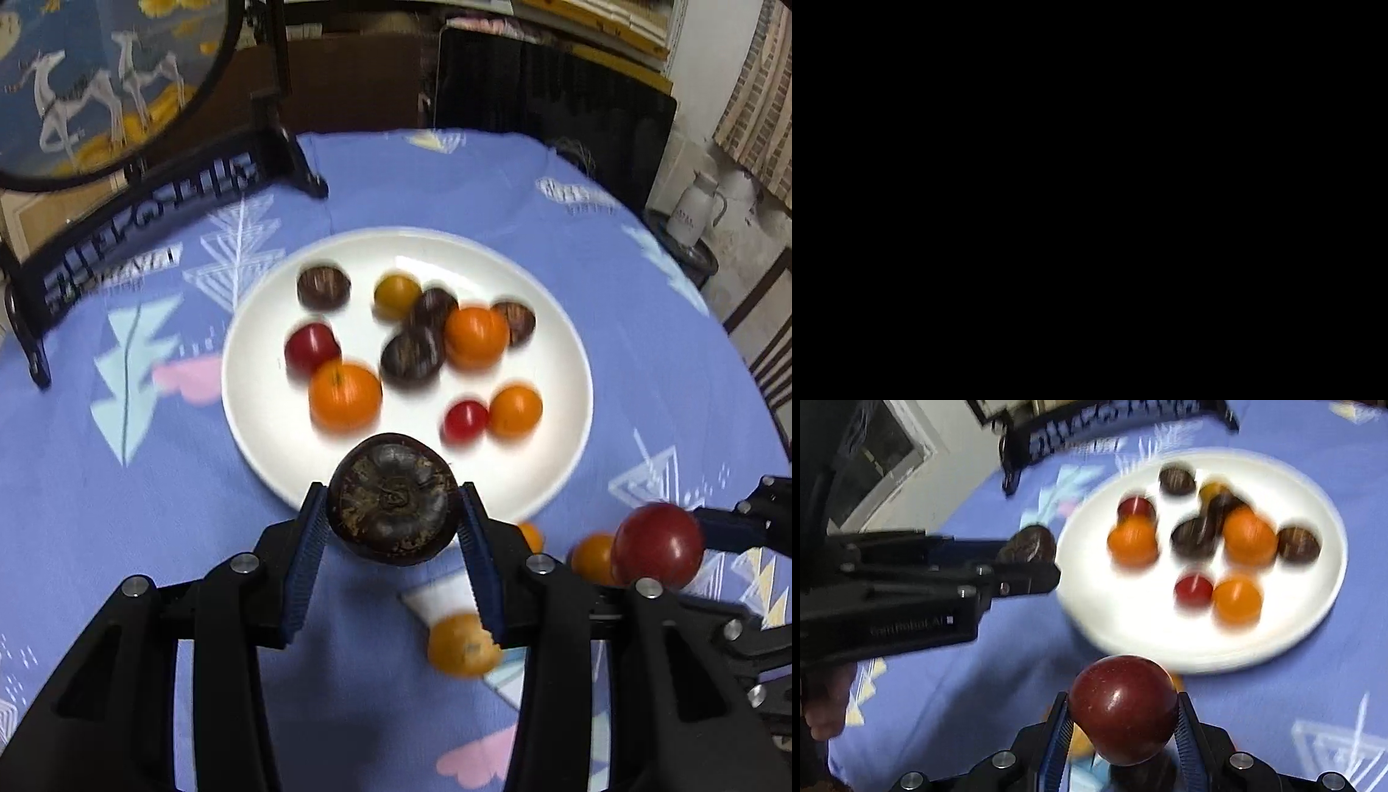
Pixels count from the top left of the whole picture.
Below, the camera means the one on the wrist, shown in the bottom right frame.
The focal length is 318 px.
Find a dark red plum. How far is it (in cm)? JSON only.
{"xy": [1125, 708], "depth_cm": 9.9}
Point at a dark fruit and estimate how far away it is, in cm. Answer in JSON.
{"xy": [1145, 776], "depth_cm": 17.5}
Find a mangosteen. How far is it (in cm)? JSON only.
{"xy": [1028, 544], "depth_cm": 16.3}
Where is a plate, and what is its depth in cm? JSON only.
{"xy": [1322, 615], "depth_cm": 17.7}
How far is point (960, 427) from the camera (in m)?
1.092
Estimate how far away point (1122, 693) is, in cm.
10.1
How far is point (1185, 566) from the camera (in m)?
0.267
